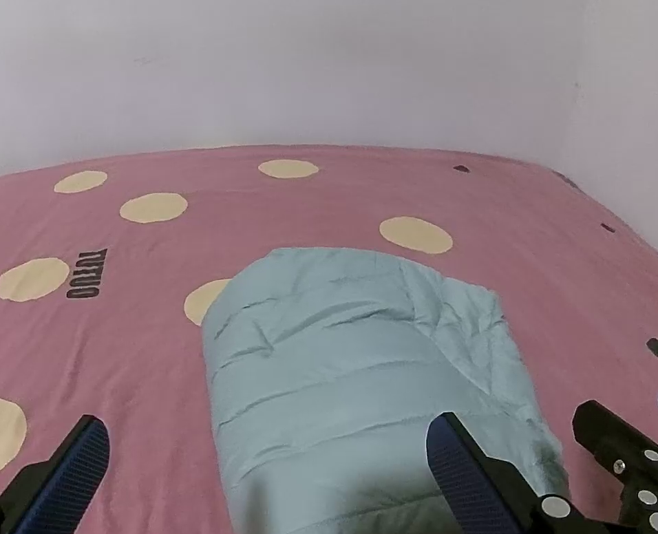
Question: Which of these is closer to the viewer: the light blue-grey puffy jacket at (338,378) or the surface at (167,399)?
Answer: The light blue-grey puffy jacket at (338,378).

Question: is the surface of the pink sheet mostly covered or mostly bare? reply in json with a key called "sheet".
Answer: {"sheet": "mostly bare"}

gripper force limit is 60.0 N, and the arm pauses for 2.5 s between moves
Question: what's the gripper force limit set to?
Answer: the gripper force limit is 60.0 N.

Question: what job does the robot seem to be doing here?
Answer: it looks like it's handling or folding a padded piece of fabric on a bed.

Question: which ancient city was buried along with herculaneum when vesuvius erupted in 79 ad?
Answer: pompeii was buried in that eruption.

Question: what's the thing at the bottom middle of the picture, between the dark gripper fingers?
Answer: it's a pale blue-grey quilted, padded piece of fabric, maybe a puffy jacket.

